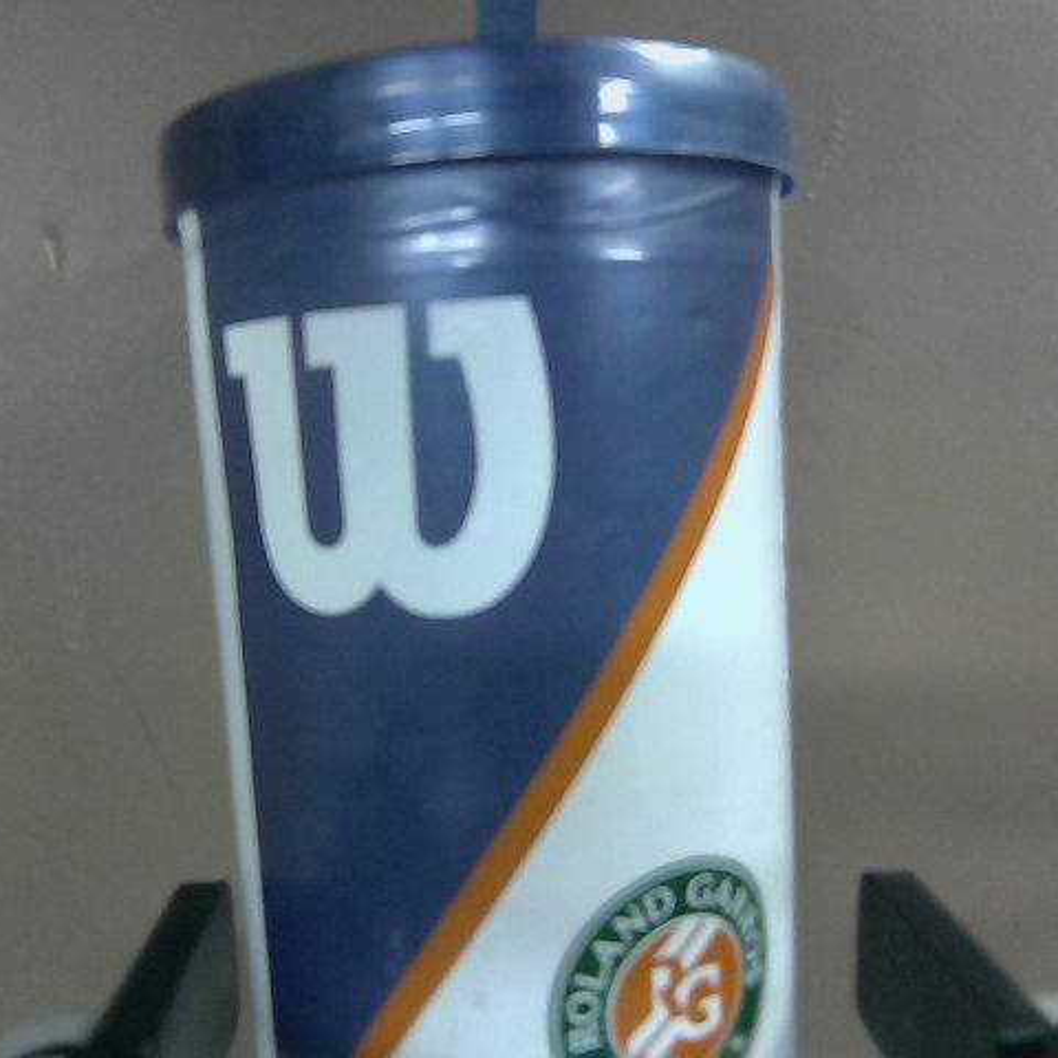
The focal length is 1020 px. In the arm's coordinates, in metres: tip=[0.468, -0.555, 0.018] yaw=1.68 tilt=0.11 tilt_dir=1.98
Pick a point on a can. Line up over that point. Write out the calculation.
Can: at (486, 296)
Where the gripper would land: (516, 843)
Gap right in the image ≈ -0.013 m
Gap up in the image ≈ 0.085 m
Image right, in the arm's axes = (cos(yaw), sin(yaw)) = (cos(1.68), sin(1.68)) = (-0.109, 0.994)
Image up, in the arm's axes = (-sin(yaw), cos(yaw)) = (-0.994, -0.109)
Move = gap right · image right + gap up · image up = -0.013 · (-0.109, 0.994) + 0.085 · (-0.994, -0.109) = (-0.083, -0.022) m
Goal = tip + move = (0.468, -0.555) + (-0.083, -0.022) = (0.385, -0.577) m
Length of the move = √((-0.083)² + (-0.022)²) = 0.086 m
Lined up before moving (within 0.02 m)? 0.086 ≥ 0.02, so no
